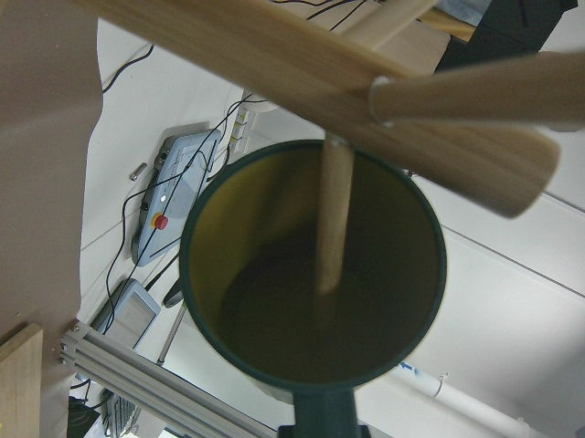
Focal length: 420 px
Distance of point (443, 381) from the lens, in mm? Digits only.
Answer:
2645
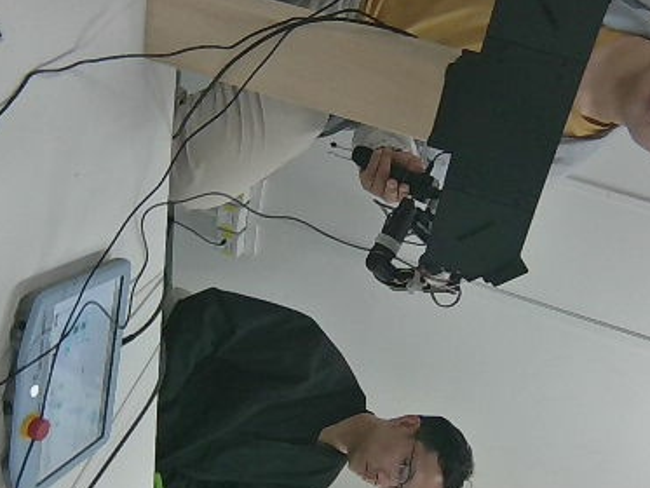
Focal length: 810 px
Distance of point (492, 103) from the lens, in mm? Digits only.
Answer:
963
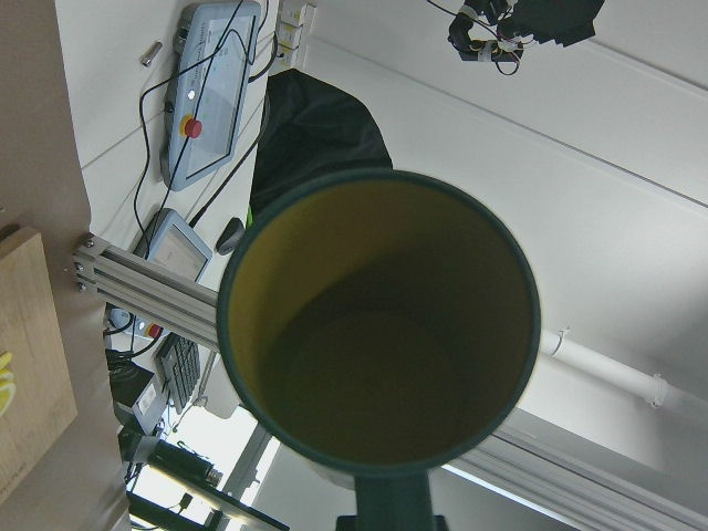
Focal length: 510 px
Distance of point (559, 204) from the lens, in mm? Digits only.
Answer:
2527
